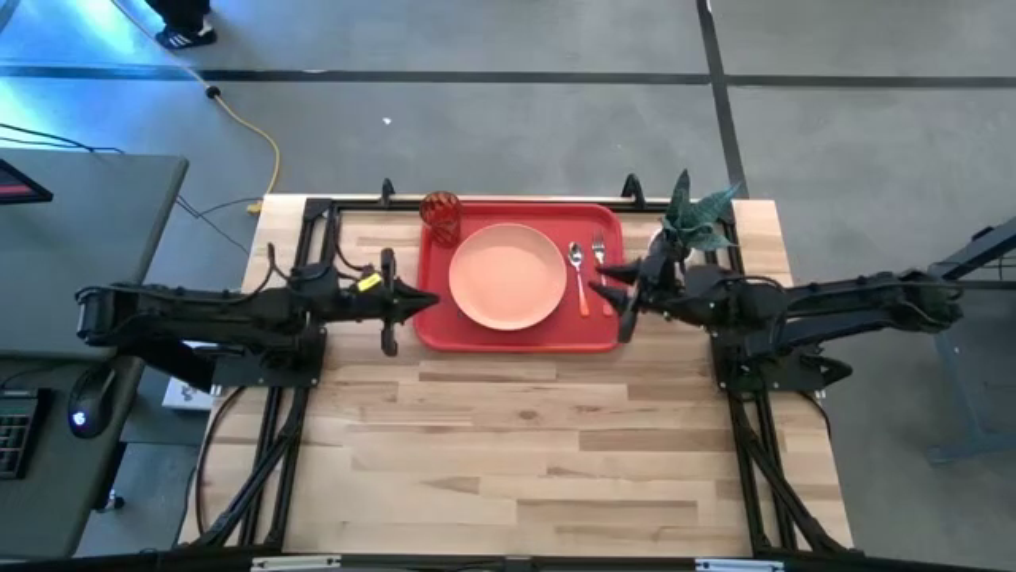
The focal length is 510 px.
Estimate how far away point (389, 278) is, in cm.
86.6
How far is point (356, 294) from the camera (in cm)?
83.4
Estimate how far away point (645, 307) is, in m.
0.817
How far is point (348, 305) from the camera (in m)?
0.829
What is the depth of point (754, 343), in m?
0.903
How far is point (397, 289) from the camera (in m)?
0.856
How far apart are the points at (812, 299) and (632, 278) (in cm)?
26.4
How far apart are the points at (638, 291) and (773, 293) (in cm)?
19.7
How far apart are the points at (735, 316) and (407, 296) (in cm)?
52.3
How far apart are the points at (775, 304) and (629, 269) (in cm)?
22.2
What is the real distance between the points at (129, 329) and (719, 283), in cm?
84.8
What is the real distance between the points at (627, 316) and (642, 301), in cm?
5.1
